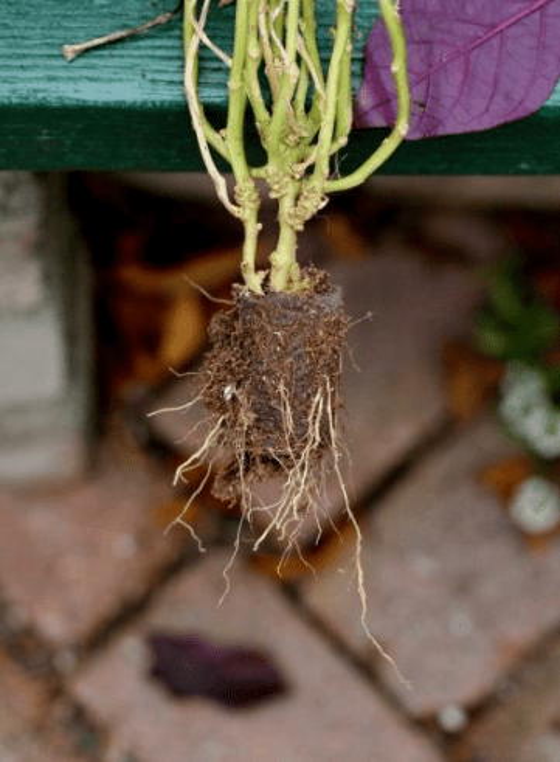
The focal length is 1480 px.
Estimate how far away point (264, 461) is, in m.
0.46
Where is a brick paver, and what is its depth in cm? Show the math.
Pixel: (380, 360)
Edge pixels: (185, 450), (477, 286)
Apparent span = sqrt((477 - 185)^2 + (450 - 286)^2) = 335 px
Physical span ≈ 16.1 cm
Depth = focal length * physical span / apparent span = 1480 * 16.1 / 335 = 71.1 cm
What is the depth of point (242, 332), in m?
0.44
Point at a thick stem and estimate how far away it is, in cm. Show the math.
Pixel: (286, 245)
Edge pixels: (281, 290), (293, 182)
Apparent span = sqrt((293 - 281)^2 + (290 - 182)^2) = 109 px
Physical span ≈ 3.1 cm
Depth = focal length * physical span / apparent span = 1480 * 3.1 / 109 = 42.1 cm
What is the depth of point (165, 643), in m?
0.64
